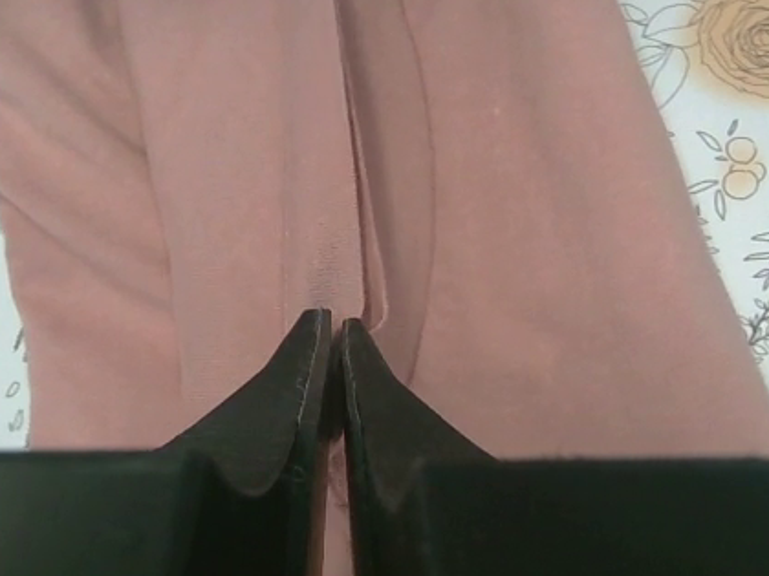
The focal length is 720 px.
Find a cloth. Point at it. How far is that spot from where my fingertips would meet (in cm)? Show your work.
Where the fingertips would meet: at (332, 331), depth ~ 14.9 cm
Cloth: at (356, 96), depth ~ 21.4 cm
Forward = object depth - fingertip depth = 21.4 - 14.9 = 6.5 cm
Right of the fingertips ~ 0.6 cm
Down from the fingertips ~ -6.2 cm
Total distance = sqrt(forward**2 + right**2 + down**2) = sqrt(6.5**2 + 0.6**2 + (-6.2)**2) = 9.0 cm
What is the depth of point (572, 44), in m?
0.202
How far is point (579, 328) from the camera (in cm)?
18.3
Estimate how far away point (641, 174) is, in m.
0.185
